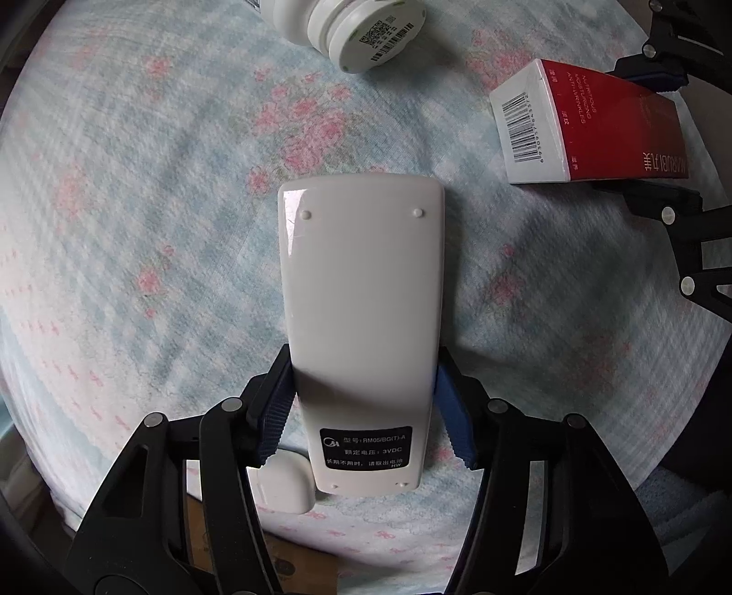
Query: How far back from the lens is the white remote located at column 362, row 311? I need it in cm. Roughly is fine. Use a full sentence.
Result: Along the camera's viewing axis, the white remote located at column 362, row 311 is 9 cm out.
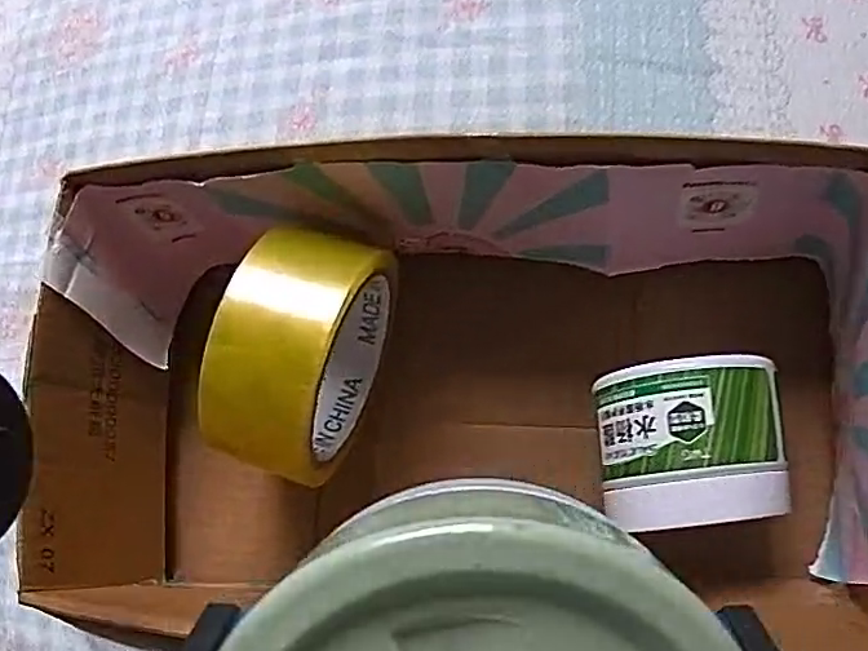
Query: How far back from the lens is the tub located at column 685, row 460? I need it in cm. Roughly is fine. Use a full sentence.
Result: Along the camera's viewing axis, the tub located at column 685, row 460 is 25 cm out.
